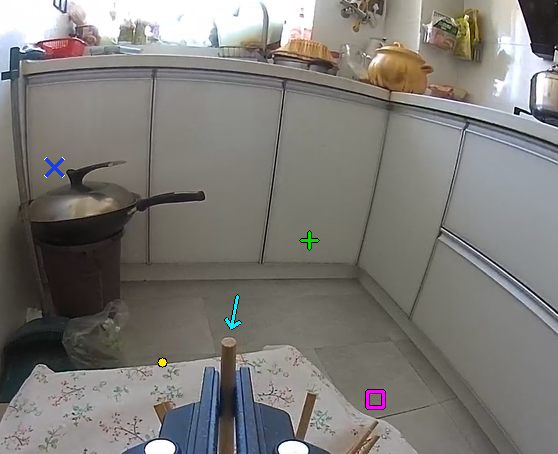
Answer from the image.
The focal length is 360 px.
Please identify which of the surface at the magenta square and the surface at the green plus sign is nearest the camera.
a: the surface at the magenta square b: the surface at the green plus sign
a
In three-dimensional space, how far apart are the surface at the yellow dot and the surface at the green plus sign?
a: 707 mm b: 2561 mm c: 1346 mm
a
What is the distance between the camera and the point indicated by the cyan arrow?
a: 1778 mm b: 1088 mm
b
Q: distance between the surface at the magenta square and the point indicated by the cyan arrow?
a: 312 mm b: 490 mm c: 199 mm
b
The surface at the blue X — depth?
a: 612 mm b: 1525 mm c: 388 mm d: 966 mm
d
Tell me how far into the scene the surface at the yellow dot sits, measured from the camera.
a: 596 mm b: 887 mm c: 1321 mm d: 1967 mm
b
